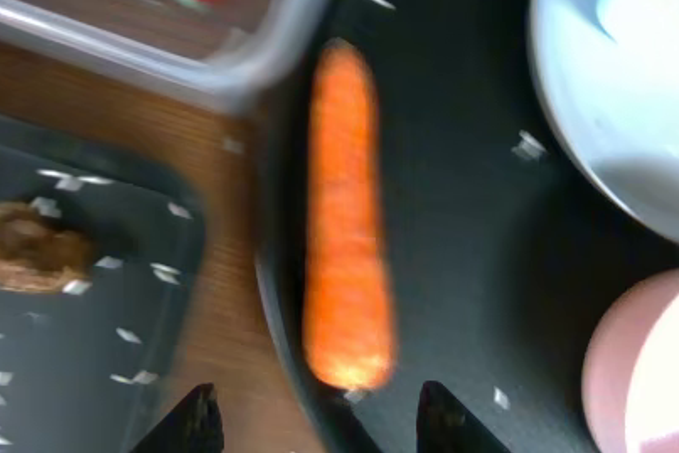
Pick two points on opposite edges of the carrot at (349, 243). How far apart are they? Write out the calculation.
Actual size ≈ 12.8 cm
Opposite edges: (349, 44), (349, 388)
Apparent size = 388 − 44 = 344 px
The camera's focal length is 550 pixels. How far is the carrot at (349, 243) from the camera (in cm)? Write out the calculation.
Distance from the camera = focal length × actual size ÷ apparent size = 550 × 12.8 ÷ 344 = 20.5 cm
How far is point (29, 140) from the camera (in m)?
0.21
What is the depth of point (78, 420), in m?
0.21
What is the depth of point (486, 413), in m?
0.23
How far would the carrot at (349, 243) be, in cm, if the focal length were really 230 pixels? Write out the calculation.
Distance from the camera = focal length × actual size ÷ apparent size = 230 × 12.8 ÷ 344 = 8.6 cm
